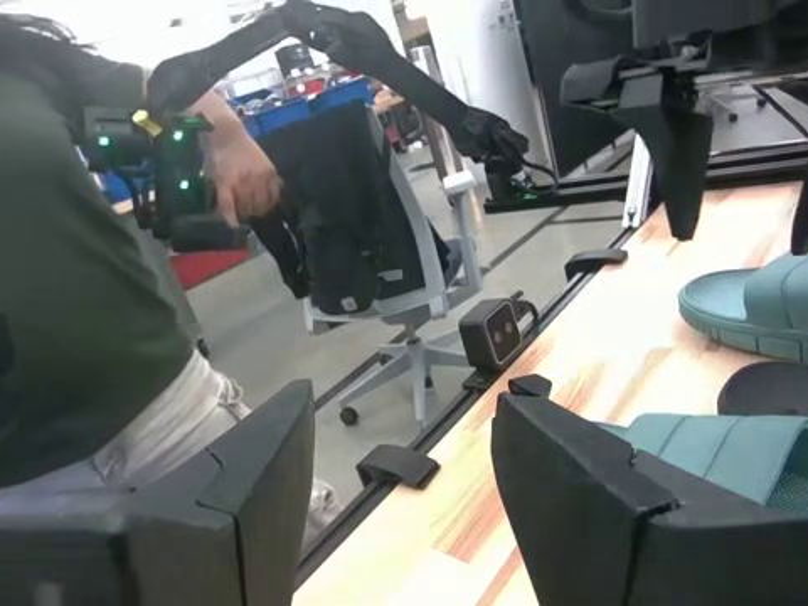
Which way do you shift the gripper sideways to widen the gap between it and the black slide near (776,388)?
Left

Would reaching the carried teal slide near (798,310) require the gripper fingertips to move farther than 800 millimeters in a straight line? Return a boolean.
False

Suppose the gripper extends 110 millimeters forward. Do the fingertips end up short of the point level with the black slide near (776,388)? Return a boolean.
True

